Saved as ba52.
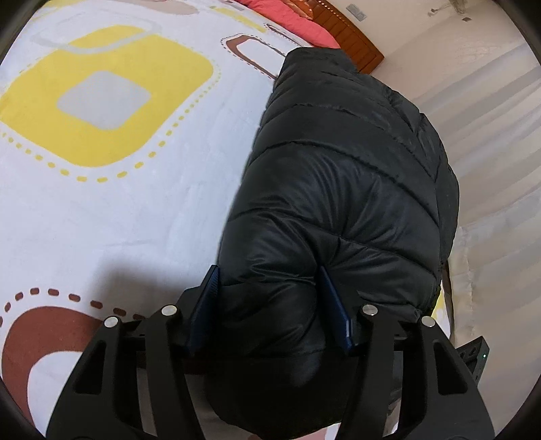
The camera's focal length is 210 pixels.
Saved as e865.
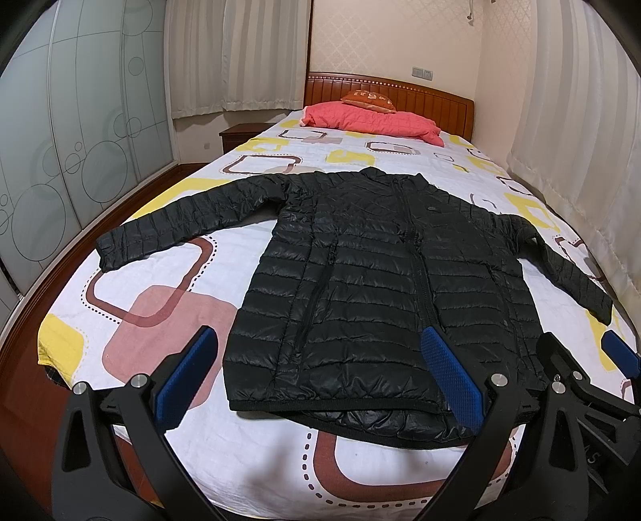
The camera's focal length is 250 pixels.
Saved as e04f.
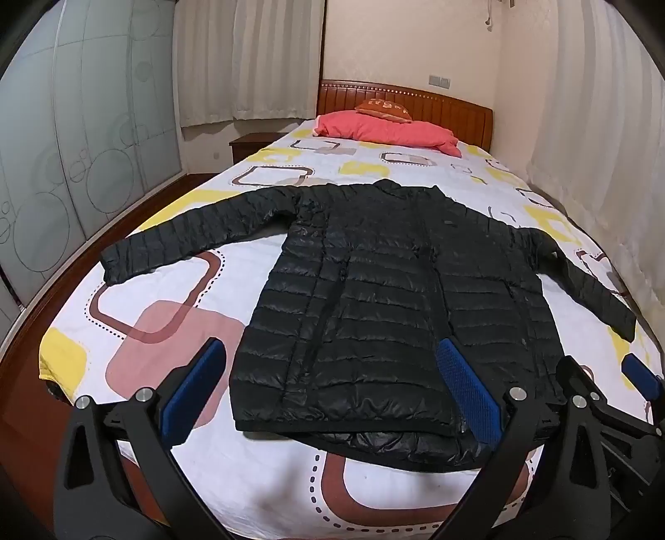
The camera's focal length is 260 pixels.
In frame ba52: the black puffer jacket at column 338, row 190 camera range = 11 cm
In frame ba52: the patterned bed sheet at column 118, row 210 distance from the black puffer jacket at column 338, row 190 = 12 cm
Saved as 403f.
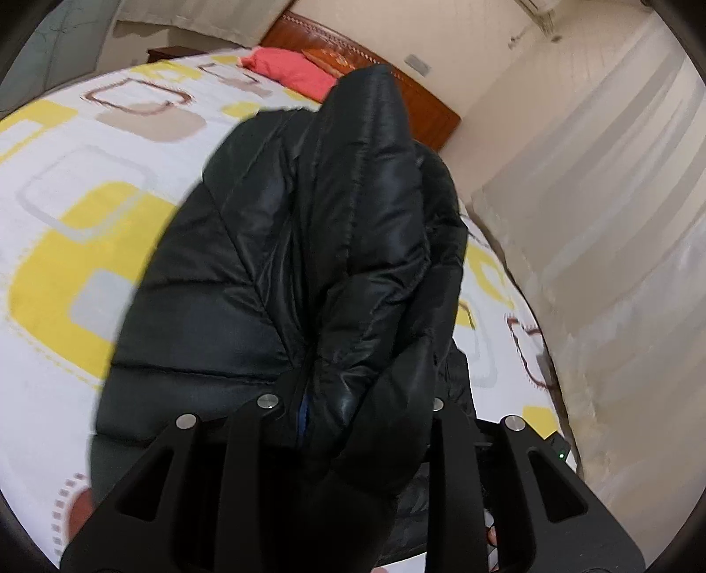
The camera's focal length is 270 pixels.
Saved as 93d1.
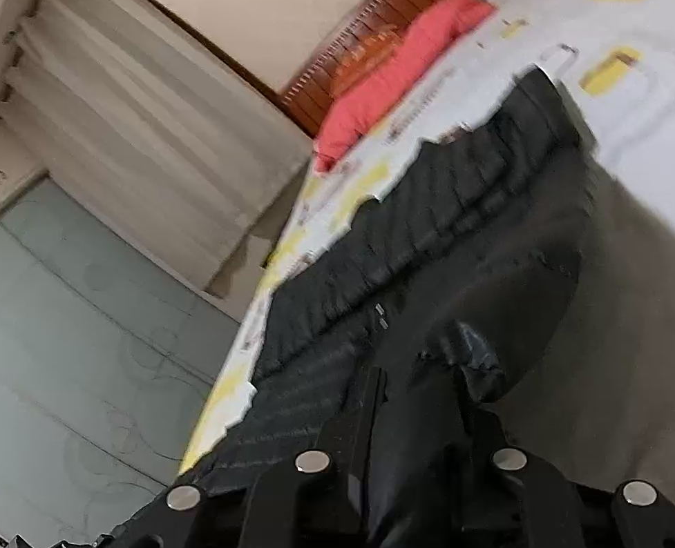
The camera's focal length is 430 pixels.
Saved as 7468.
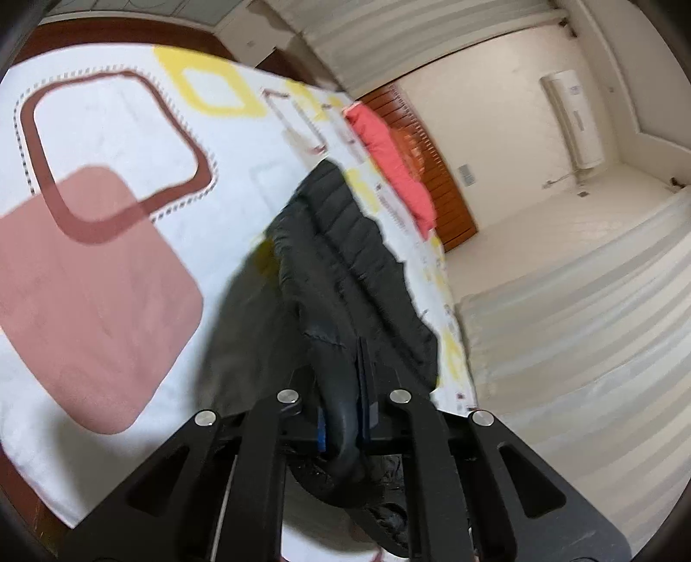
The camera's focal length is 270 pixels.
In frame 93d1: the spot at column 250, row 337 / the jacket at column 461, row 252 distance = 70 cm
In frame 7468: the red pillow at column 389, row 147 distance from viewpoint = 138 cm
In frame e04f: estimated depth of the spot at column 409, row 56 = 136 cm
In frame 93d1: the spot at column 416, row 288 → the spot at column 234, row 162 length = 195 cm
